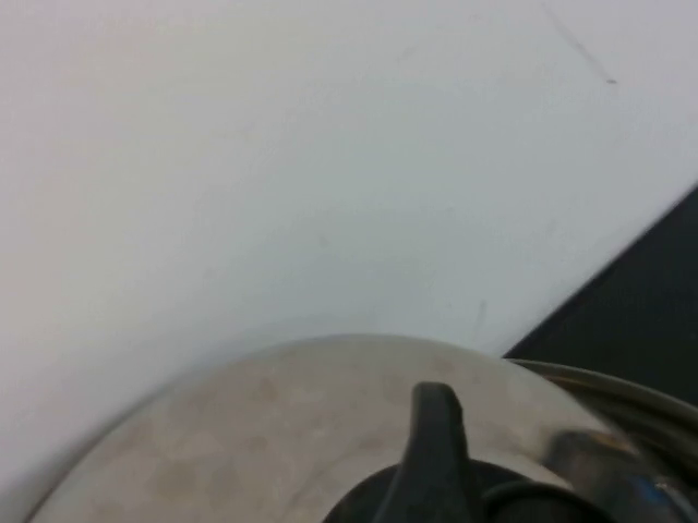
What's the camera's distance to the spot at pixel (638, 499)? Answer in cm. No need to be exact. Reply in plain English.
Along the camera's viewing axis, the spot at pixel (638, 499) is 8 cm out.

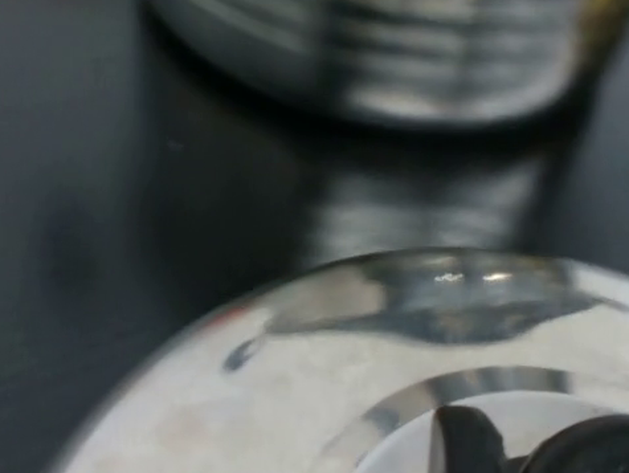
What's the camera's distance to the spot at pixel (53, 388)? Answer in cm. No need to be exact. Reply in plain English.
Along the camera's viewing axis, the spot at pixel (53, 388) is 22 cm out.

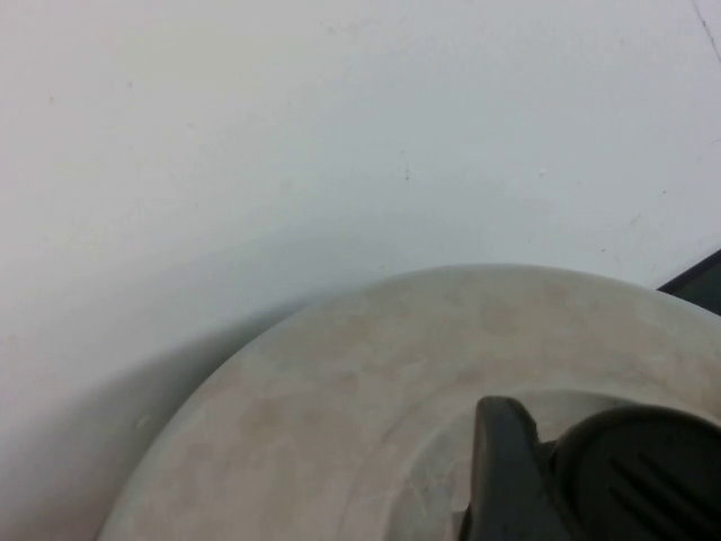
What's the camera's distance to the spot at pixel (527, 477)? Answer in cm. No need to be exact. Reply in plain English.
Along the camera's viewing axis, the spot at pixel (527, 477) is 8 cm out.

